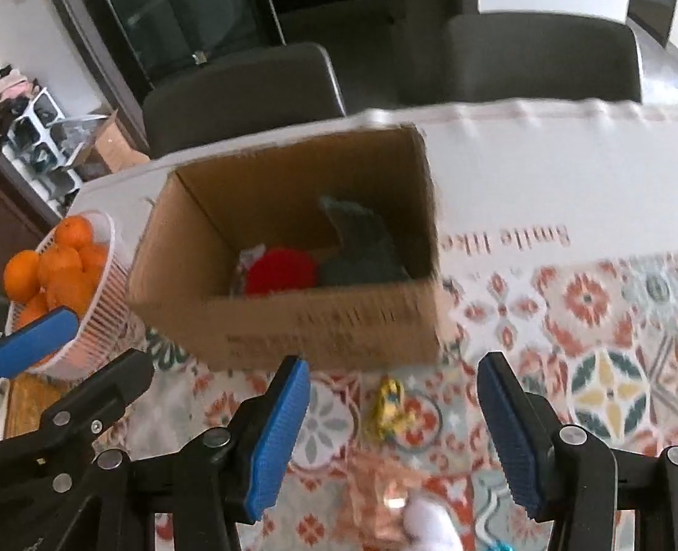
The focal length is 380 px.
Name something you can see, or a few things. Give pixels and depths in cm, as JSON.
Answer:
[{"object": "open cardboard box", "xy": [323, 325], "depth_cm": 25.4}, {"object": "patterned runner", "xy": [665, 332], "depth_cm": 27.5}]

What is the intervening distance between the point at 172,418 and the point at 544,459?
0.396m

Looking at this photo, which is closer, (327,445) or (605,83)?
(327,445)

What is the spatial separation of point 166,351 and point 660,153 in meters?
0.708

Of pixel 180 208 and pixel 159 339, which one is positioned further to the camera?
pixel 159 339

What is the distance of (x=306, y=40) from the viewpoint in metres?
2.377

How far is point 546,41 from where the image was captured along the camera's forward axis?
463 millimetres

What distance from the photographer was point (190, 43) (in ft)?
4.220

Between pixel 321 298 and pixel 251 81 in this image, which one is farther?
pixel 251 81

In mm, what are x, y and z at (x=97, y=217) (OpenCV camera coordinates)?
(-367, -82, 489)

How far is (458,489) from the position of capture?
0.270 meters

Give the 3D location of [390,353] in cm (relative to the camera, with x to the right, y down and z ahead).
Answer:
(4.0, 6.2, 29.9)

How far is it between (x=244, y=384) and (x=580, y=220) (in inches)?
15.89

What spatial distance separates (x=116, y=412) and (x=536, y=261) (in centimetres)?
37.7

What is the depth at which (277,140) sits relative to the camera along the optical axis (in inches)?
22.30

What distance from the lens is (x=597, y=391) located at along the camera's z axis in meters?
0.274

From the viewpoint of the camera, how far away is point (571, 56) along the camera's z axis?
18.19 inches

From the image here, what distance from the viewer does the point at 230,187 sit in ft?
1.143
